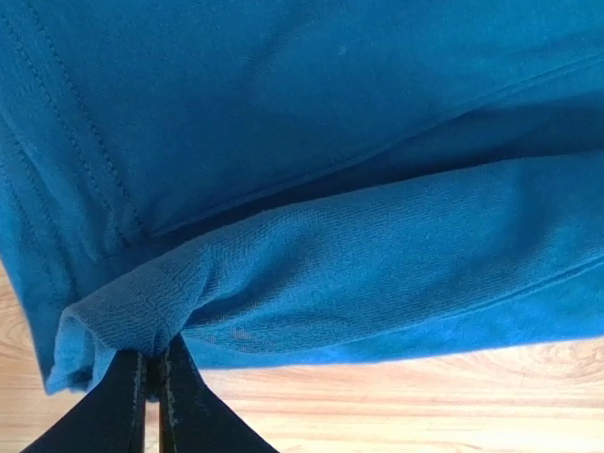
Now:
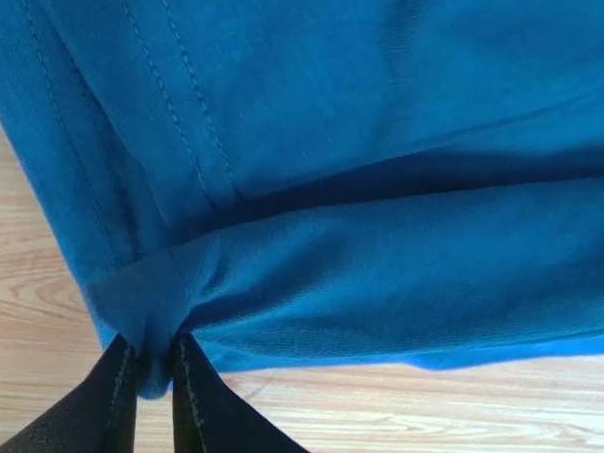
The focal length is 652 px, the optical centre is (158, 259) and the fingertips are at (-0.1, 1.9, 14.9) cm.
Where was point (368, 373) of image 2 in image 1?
[273, 397]
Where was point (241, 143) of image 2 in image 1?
[140, 192]
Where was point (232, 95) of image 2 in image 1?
[130, 156]
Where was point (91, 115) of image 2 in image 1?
[30, 176]
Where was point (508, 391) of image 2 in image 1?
[397, 410]
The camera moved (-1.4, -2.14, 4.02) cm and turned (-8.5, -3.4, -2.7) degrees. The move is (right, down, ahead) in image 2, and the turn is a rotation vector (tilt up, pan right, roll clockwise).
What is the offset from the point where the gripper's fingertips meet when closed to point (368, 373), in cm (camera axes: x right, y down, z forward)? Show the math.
In image 1: (273, 397)
Lens distortion: small
With the camera's turn undone = (273, 397) rotated by (8.5, 3.4, 2.7) degrees = (306, 305)
Disparity in y = 305 − 373 = -68 px
Pixels from centre = 305 − 259 = 46 px
Depth = (focal length × move down − pixels from centre × move ahead) / disparity = (652 × (-2.14) − 46 × 4.02) / (-68) = (-1395.28 − 184.92) / (-68) = -1580.2 / (-68) = 23.2 cm
Right of the camera = (x − centre x) × depth / focal length = (368 − 158) × 23.2 / 652 = 7.5 cm
Down from the camera = (y − centre y) × depth / focal length = (373 − 259) × 23.2 / 652 = 4.1 cm
Offset = (right, down, depth) − fingertips = (7.5, 4.1, 23.2) − (-0.1, 1.9, 14.9) = (7.6, 2.2, 8.3) cm
Between the fingers? no
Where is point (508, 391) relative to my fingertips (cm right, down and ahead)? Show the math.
In image 1: (397, 410)
Lens distortion: small
With the camera's turn undone = (397, 410) rotated by (8.5, 3.4, 2.7) degrees = (430, 325)
Disparity in x = 430 − 508 = -78 px
Pixels from centre = 430 − 158 = 272 px
Depth = (focal length × move right − pixels from centre × move ahead) / disparity = (652 × (-1.4) − 272 × 4.02) / (-78) = (-912.8 − 1093.44) / (-78) = -2006.24 / (-78) = 25.7 cm
Right of the camera ≈ 14.0 cm
Down from the camera ≈ 5.2 cm
Offset = (right, down, depth) − fingertips = (14.0, 5.2, 25.7) − (-0.1, 1.9, 14.9) = (14.1, 3.3, 10.8) cm
Between the fingers? no
